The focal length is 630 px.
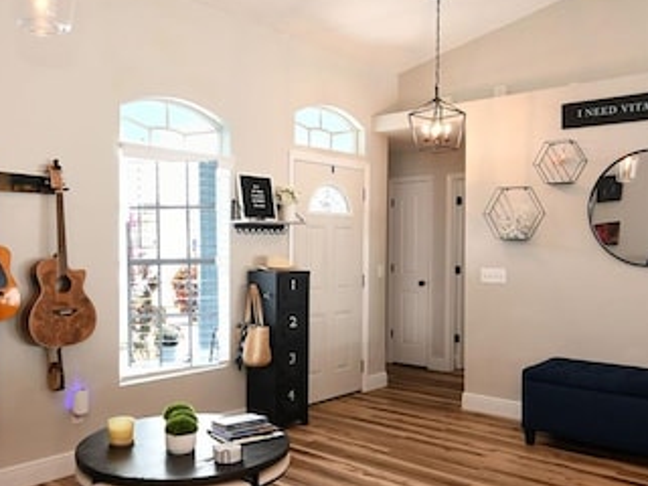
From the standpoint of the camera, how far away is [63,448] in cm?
386

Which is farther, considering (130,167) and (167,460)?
(130,167)

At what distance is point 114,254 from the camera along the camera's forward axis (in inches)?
160

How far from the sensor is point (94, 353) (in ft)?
13.1

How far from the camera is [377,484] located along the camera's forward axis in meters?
3.69

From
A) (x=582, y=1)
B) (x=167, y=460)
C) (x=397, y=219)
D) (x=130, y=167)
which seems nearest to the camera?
(x=167, y=460)

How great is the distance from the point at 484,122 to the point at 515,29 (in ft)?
2.92

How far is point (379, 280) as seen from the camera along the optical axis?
20.3 ft

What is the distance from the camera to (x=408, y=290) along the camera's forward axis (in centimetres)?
744

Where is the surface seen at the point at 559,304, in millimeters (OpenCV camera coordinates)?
(1861, 492, 4878)

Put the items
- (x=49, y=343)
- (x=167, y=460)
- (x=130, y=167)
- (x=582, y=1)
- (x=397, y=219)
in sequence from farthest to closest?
(x=397, y=219), (x=582, y=1), (x=130, y=167), (x=49, y=343), (x=167, y=460)

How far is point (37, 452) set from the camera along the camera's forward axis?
3730 millimetres

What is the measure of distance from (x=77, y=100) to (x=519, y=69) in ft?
11.8

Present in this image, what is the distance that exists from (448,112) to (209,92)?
89.6 inches

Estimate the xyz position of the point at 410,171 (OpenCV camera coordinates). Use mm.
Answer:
(1024, -839, 7443)

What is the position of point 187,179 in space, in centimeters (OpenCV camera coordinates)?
(-100, -46, 465)

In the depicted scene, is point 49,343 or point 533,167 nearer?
point 49,343

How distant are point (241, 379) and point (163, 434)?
1.93 metres

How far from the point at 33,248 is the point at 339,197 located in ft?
9.39

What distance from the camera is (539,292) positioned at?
499 centimetres

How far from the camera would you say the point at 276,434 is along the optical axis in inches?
116

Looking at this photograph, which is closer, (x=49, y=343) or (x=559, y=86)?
(x=49, y=343)

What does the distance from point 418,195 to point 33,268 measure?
4.69 metres
